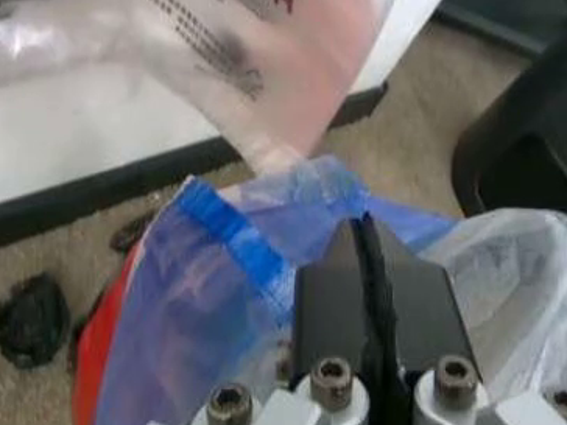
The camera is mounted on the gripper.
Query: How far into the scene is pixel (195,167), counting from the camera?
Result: 609 millimetres.
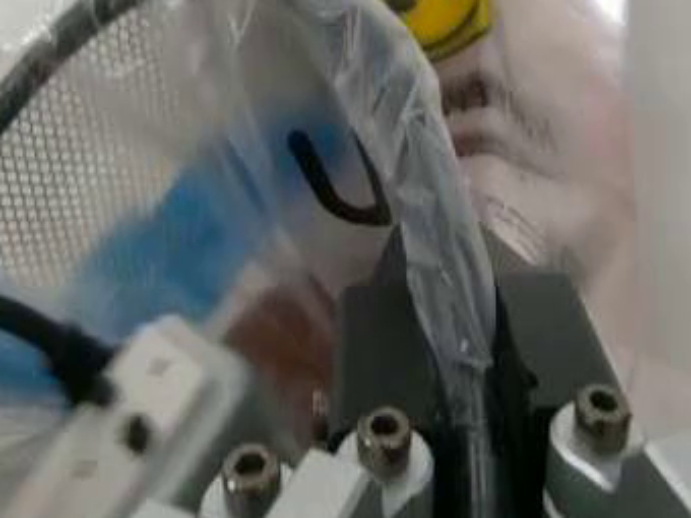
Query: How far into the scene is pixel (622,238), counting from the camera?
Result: 315 millimetres.
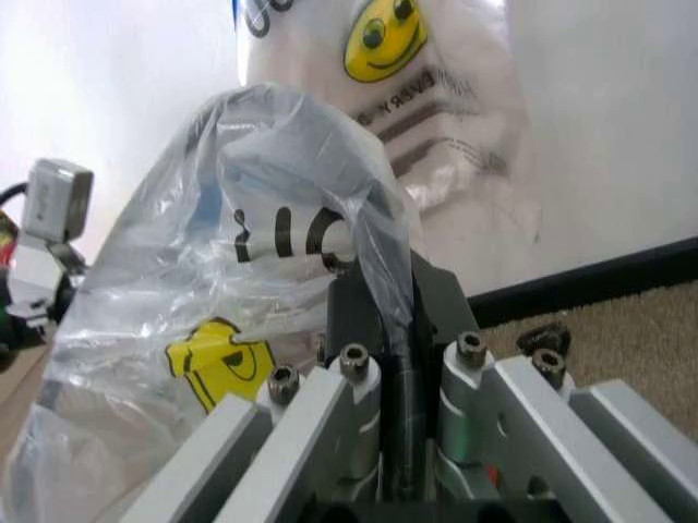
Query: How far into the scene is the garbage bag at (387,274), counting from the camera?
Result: 114 millimetres.
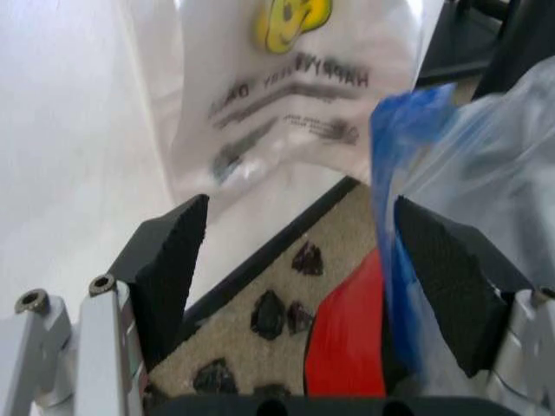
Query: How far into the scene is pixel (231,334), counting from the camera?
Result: 490 millimetres.
